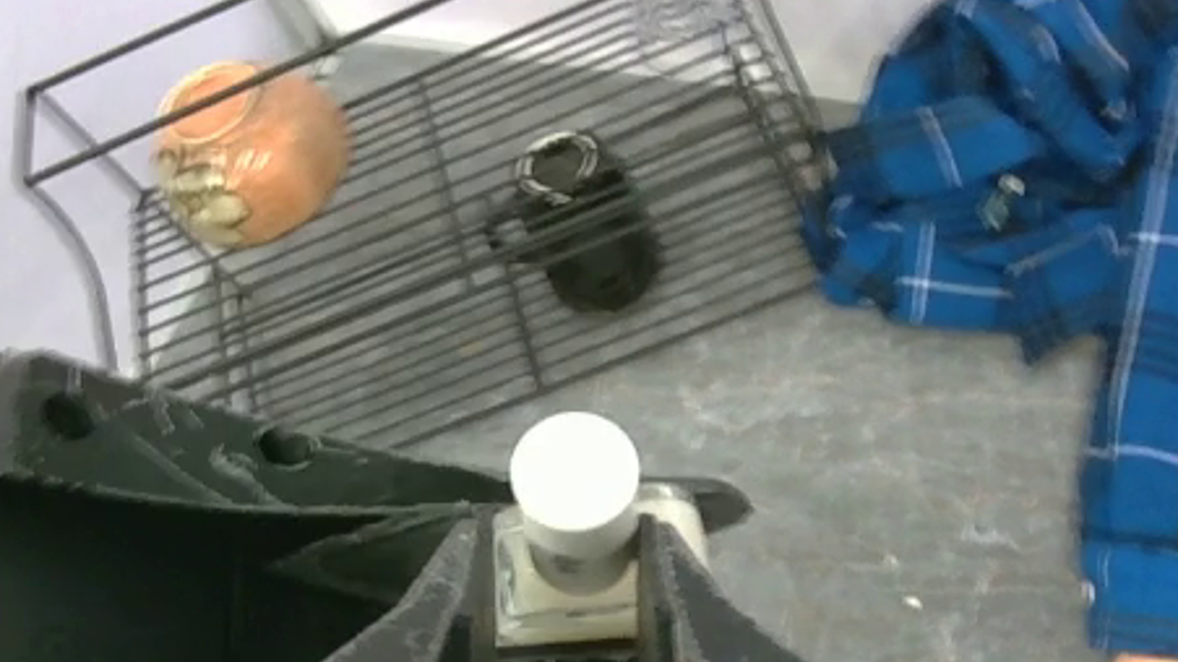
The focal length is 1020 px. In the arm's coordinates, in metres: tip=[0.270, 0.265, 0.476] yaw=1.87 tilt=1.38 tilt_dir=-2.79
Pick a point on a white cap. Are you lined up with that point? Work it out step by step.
White cap: pixel (577, 473)
Spot straight below the gripper: (568, 543)
Error right in the picture: about 0.008 m
Error up in the picture: about 0.001 m
Picture right, in the arm's axes = (cos(yaw), sin(yaw)) = (cos(1.87), sin(1.87)) = (-0.295, 0.956)
Picture up, in the arm's axes = (-sin(yaw), cos(yaw)) = (-0.956, -0.295)
Move = error right * picture right + error up * picture up = 0.008 * (-0.295, 0.956) + 0.001 * (-0.956, -0.295) = (-0.003, 0.007) m
Target = tip + move = (0.270, 0.265) + (-0.003, 0.007) = (0.267, 0.272) m
Length of the move = sqrt((-0.003)^2 + 0.007^2) = 0.008 m
Lined up (within 0.02 m)? 0.008 < 0.02, so yes
